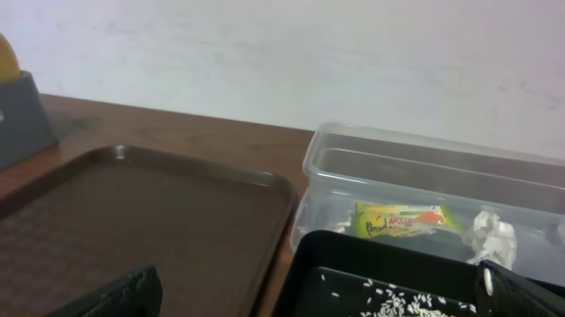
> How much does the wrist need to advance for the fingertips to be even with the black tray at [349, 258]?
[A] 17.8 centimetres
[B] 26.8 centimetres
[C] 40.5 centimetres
[A]
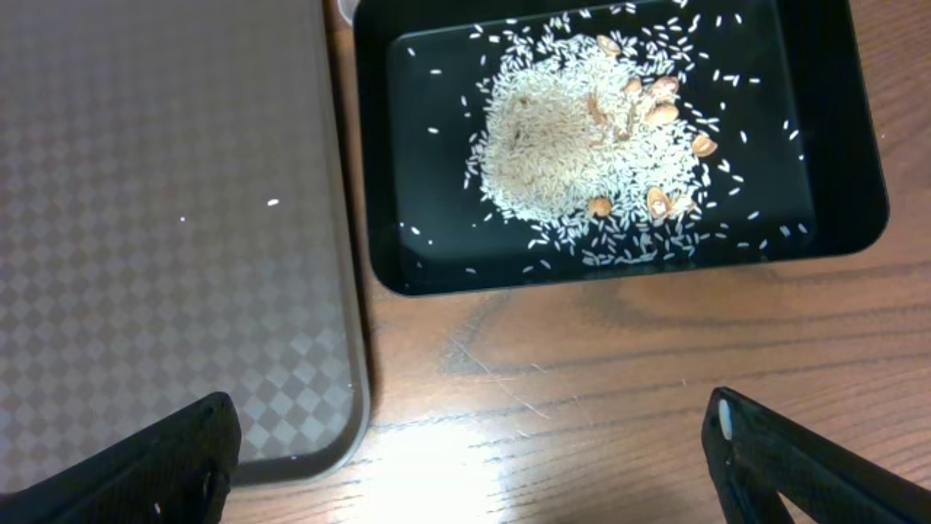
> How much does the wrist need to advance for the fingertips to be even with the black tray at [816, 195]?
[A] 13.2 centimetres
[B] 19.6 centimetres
[B]
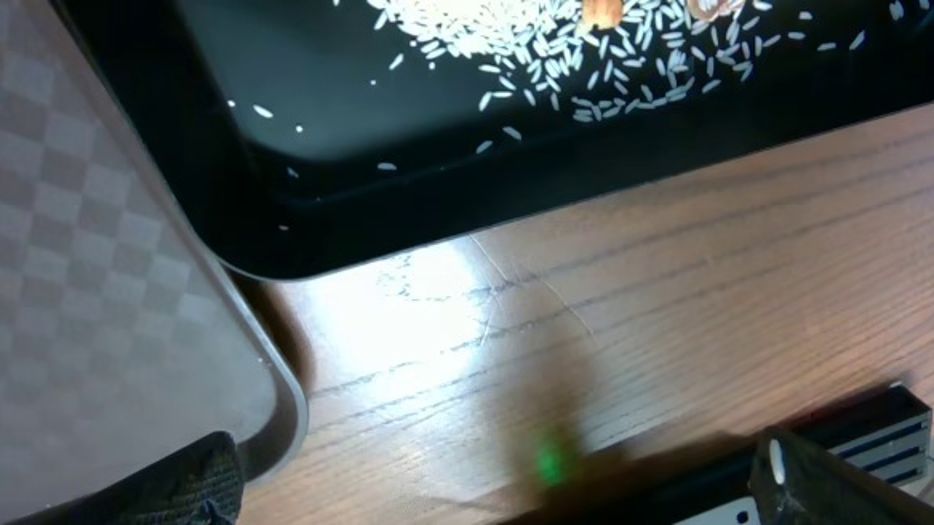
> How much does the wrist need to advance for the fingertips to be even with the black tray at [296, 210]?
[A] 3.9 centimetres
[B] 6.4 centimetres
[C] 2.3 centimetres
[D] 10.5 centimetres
[D]
